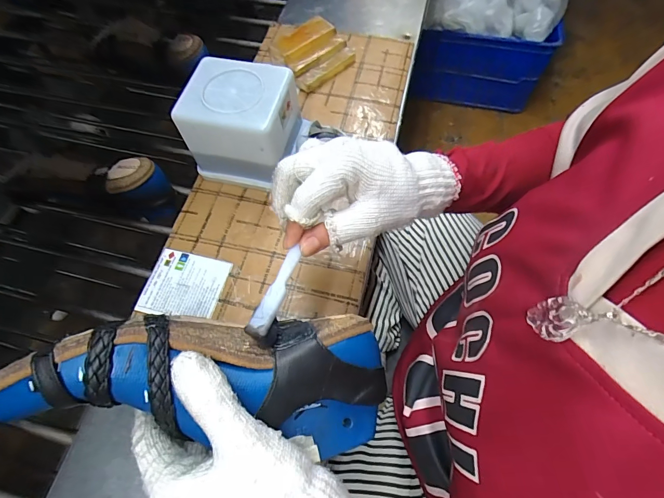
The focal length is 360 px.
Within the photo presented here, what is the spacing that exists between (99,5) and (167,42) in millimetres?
343

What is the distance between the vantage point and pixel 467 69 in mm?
1373

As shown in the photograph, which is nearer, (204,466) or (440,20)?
(204,466)

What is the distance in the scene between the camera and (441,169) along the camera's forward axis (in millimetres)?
285

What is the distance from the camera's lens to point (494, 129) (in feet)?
5.29

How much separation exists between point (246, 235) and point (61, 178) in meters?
0.25

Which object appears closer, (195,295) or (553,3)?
(195,295)

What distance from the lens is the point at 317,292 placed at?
1.269 ft

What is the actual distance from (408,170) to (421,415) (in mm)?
221

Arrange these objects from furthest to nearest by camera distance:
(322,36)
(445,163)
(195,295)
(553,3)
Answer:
(553,3)
(322,36)
(195,295)
(445,163)

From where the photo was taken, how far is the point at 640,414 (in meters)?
0.12

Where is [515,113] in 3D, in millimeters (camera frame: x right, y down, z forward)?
(807, -596, 1586)

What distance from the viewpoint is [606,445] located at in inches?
5.13

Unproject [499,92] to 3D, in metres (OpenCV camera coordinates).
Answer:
(0.693, -0.646, 1.489)

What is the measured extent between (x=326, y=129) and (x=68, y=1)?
0.74m

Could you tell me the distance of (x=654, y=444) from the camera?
11.7 cm

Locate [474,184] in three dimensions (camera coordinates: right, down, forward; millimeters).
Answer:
(119, -54, 300)

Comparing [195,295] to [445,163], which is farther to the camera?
[195,295]

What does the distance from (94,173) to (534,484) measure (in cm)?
52.9

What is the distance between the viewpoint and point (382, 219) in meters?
0.26

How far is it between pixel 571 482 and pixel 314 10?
706mm

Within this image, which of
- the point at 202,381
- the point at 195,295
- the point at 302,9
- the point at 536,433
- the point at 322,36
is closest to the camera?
the point at 536,433

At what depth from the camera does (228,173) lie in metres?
0.44
